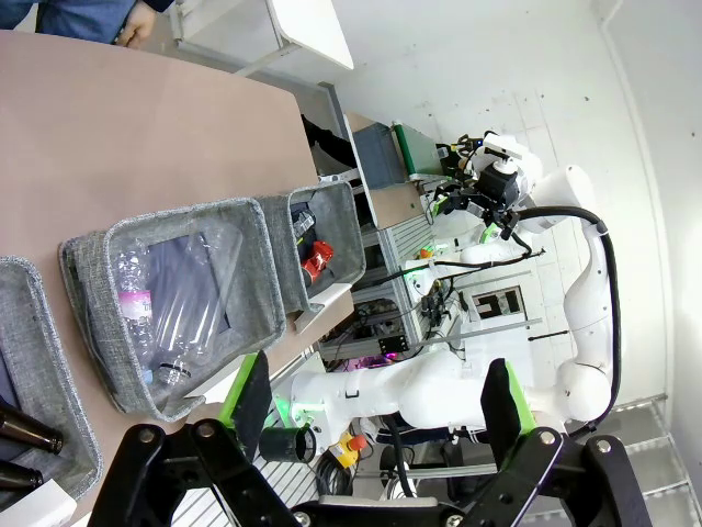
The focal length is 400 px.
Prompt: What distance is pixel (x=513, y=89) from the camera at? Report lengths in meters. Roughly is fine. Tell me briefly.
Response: Estimated at 2.8 m.

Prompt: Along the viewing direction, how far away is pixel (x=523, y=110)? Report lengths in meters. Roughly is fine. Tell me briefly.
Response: Around 2.8 m.

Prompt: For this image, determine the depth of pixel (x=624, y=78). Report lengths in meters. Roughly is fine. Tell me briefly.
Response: 2.4 m, roughly.

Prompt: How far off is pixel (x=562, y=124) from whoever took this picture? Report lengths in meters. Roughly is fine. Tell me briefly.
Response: 2.8 m or so.

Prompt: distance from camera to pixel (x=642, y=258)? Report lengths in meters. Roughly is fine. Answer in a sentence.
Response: I'd estimate 2.7 m.

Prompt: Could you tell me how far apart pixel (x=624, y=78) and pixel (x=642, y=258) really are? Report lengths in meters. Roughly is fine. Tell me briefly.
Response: Estimated: 1.5 m.

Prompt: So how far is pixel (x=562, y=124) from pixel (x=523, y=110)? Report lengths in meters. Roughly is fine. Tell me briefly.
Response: Straight line: 0.3 m.

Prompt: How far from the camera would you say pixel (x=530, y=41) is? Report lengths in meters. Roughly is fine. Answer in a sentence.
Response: I'd estimate 2.6 m.

